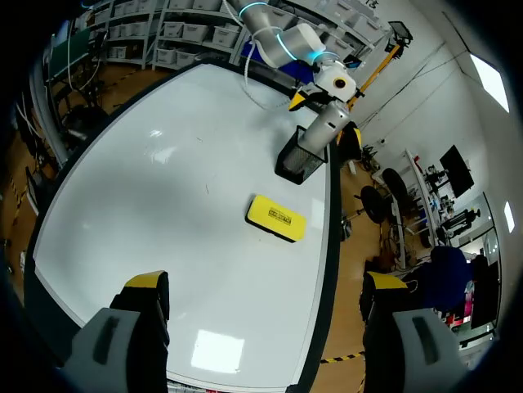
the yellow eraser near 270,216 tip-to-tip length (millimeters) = 114
